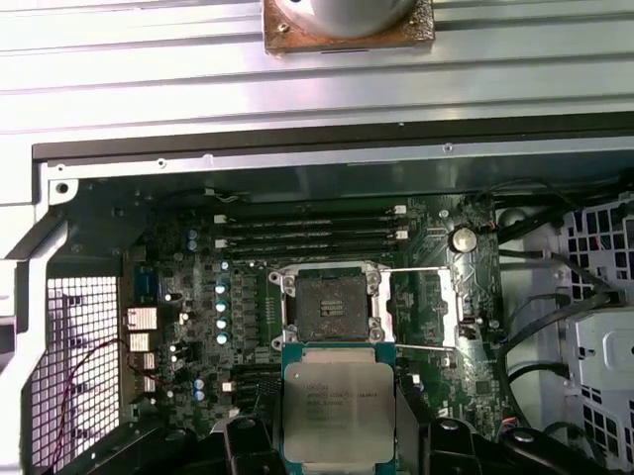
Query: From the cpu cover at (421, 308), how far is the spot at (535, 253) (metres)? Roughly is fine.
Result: I'd say 0.11 metres.
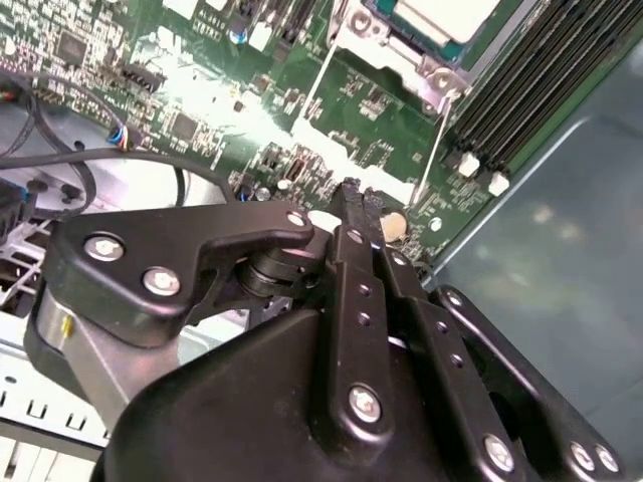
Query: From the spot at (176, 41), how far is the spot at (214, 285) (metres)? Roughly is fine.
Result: I'd say 0.14 metres.
